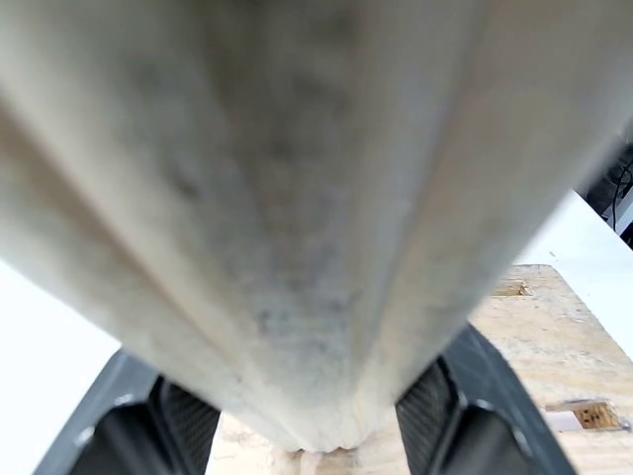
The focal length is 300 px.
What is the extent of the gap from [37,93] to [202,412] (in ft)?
0.209

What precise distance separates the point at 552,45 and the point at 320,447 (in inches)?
4.03

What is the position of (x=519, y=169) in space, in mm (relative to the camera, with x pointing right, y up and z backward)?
(25, 10, -37)

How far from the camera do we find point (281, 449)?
9.8 centimetres

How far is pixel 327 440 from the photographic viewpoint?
0.085 m

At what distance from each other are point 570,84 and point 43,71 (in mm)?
56

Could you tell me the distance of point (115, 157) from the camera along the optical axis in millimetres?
35

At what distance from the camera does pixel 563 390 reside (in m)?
0.113

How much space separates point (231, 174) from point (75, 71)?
19 mm

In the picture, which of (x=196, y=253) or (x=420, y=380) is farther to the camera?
(x=420, y=380)

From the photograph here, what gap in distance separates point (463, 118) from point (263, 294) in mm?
35

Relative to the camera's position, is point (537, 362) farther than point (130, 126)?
Yes

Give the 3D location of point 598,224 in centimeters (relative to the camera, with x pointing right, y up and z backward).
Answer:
(30.8, 3.2, -32.8)

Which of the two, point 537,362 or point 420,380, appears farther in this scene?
point 537,362

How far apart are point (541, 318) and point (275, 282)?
146 mm

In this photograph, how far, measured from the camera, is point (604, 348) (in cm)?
12.7

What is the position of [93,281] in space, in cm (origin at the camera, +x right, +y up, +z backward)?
(-3.3, -0.4, -4.4)

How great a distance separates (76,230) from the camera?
39mm

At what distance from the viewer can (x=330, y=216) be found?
39mm

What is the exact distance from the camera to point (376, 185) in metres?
0.037

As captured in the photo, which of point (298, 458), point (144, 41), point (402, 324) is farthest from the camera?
point (298, 458)

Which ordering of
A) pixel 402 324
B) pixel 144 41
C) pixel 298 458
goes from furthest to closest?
pixel 298 458, pixel 402 324, pixel 144 41

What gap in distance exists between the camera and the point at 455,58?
1.22 inches
